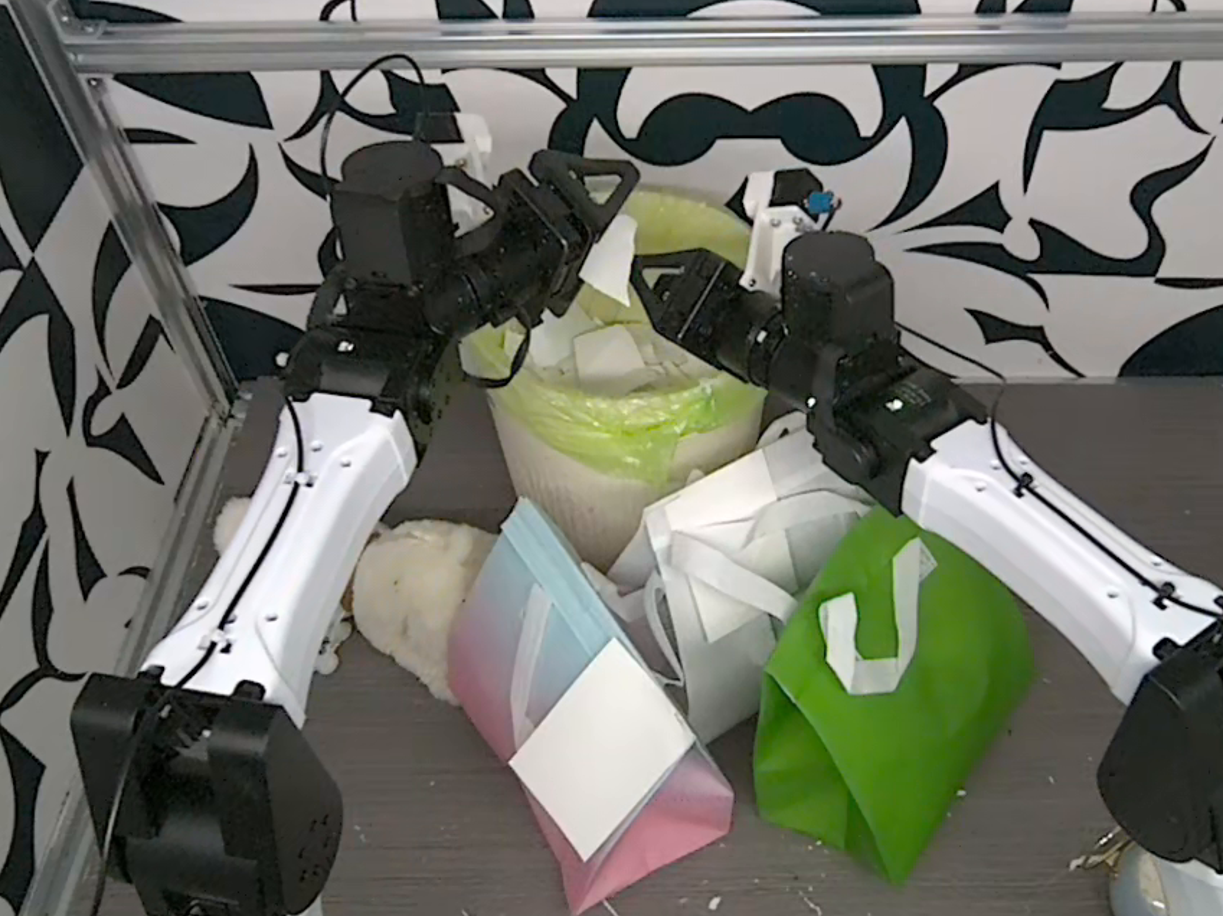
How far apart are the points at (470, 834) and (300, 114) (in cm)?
68.0
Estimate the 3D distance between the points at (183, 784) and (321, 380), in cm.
21.7
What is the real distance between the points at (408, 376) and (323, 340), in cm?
5.7
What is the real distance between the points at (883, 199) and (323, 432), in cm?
71.8
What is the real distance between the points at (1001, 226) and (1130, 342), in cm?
22.9
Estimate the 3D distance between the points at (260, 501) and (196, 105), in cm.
65.0
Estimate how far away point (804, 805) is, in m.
0.877
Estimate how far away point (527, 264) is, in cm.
70.3
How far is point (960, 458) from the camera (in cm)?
63.1
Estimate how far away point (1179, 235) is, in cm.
114.3
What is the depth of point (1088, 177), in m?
1.100
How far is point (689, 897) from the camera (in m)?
0.874
